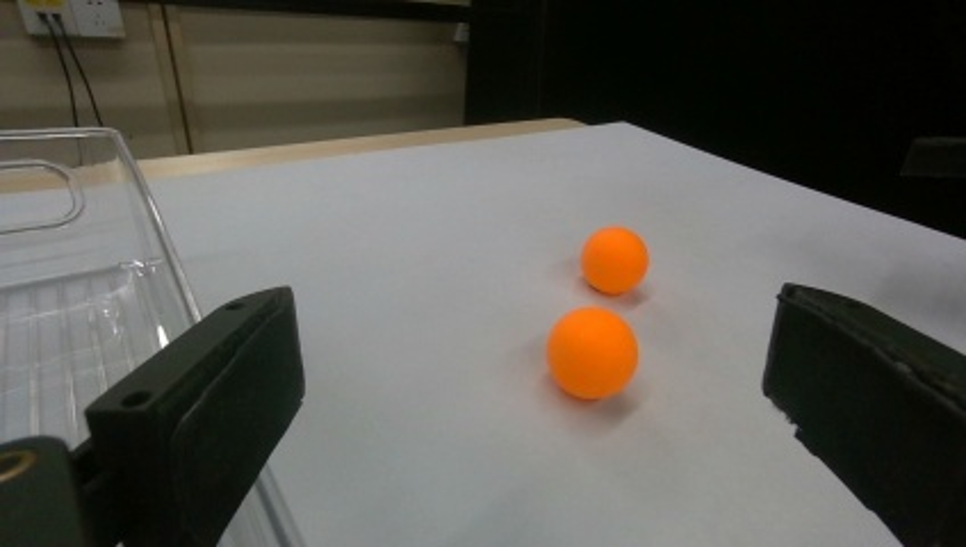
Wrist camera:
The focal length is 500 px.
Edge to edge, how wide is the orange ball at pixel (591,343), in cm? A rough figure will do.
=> 4 cm
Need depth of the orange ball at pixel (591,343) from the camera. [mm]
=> 202 mm
